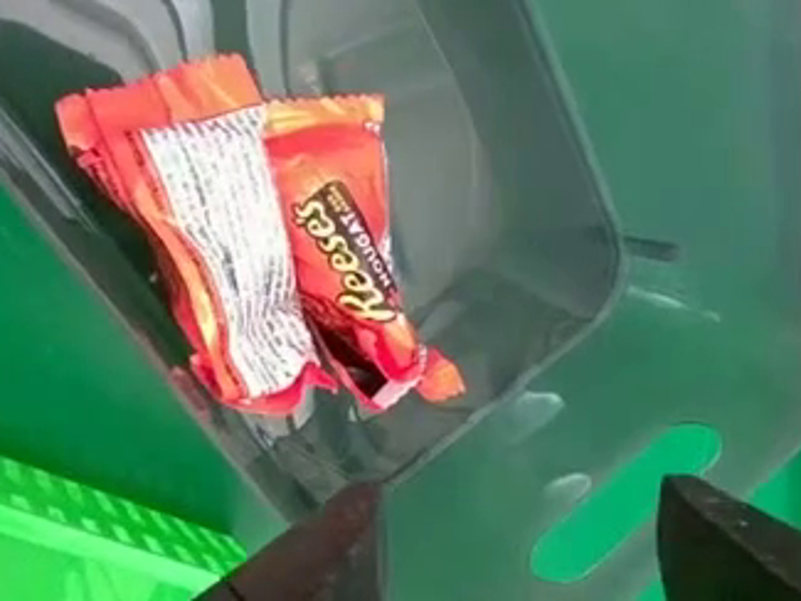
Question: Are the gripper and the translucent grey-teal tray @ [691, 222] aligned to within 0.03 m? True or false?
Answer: false

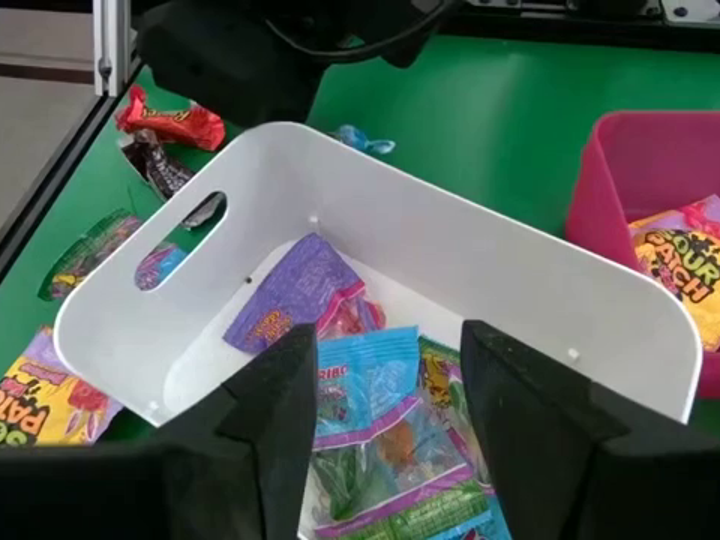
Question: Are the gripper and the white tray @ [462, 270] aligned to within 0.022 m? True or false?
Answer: false

